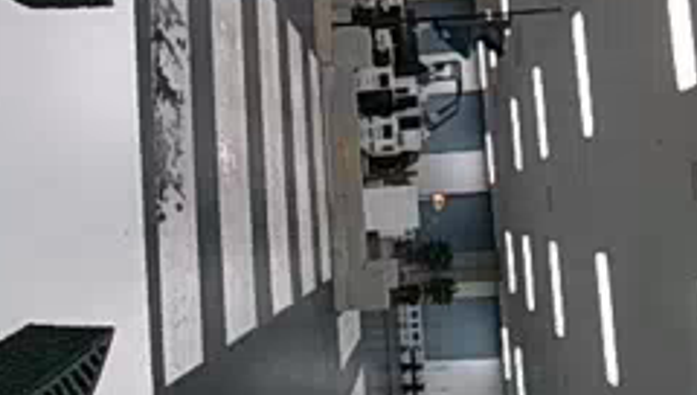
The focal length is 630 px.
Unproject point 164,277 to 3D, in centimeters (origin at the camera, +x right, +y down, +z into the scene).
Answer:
(-70.6, 30.3, 241.4)

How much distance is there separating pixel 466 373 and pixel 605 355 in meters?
6.614

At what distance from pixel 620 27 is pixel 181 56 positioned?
390.5 centimetres

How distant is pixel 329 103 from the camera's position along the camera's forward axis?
6.905 metres

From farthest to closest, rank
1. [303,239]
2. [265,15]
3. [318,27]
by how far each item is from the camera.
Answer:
1. [318,27]
2. [303,239]
3. [265,15]

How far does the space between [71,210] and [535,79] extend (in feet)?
28.965

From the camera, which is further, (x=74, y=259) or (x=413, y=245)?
(x=413, y=245)

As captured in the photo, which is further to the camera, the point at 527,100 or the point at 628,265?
the point at 527,100

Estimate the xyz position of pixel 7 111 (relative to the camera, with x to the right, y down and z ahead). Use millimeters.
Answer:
(-229, -58, 414)

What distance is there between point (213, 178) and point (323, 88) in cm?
374.8

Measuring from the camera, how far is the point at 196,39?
2891 mm

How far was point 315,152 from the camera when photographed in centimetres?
593.3

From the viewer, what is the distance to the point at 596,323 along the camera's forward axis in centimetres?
651.7

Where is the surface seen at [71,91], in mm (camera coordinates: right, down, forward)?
(-220, -84, 490)

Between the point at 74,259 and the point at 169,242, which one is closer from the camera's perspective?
the point at 74,259

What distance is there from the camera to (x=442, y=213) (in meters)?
12.524

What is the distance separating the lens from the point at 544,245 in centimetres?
901.0

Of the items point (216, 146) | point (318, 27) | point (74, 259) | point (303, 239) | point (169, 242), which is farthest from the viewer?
point (318, 27)

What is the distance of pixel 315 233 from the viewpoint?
18.571 ft

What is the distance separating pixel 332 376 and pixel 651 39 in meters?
3.958

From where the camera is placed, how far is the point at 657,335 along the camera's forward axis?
4.848 meters

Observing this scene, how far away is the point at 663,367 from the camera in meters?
4.760

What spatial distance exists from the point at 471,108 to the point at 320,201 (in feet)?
23.512
